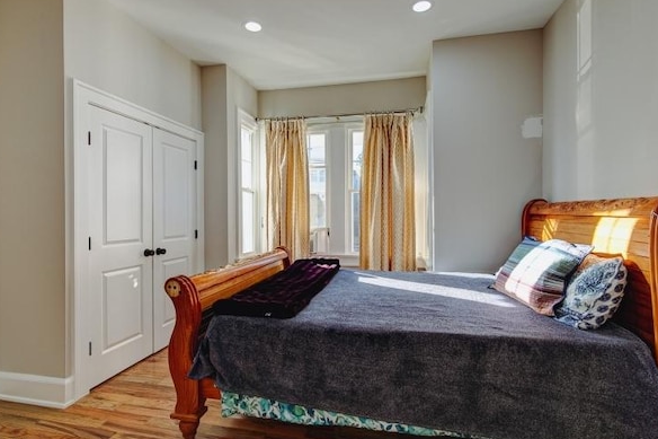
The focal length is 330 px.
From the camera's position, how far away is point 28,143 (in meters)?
2.23

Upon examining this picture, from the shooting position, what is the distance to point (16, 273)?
227cm

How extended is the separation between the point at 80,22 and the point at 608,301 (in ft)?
11.7

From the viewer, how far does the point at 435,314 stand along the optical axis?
181 centimetres

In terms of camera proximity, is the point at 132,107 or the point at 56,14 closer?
the point at 56,14

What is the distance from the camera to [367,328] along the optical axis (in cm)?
161

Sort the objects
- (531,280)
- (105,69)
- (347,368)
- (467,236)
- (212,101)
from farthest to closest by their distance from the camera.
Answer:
(212,101) > (467,236) > (105,69) > (531,280) > (347,368)

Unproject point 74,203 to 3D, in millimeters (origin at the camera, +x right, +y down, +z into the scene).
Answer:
(-1701, -107, 2231)

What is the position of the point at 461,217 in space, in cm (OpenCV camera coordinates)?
(123, -2, 310)

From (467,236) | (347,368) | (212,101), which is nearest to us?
(347,368)

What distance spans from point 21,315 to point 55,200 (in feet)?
2.70

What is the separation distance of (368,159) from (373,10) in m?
1.61

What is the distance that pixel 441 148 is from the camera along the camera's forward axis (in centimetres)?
314

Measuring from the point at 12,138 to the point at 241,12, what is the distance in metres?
1.87

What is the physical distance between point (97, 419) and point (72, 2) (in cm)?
271

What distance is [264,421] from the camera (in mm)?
2013

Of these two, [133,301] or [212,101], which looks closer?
[133,301]

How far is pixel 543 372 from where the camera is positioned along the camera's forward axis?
4.63ft

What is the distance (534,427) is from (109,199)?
2944mm

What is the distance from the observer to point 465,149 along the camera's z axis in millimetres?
3092

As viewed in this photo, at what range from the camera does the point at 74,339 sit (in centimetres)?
223

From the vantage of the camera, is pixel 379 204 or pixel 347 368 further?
pixel 379 204

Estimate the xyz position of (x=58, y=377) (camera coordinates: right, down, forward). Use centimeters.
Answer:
(-178, 104, 220)
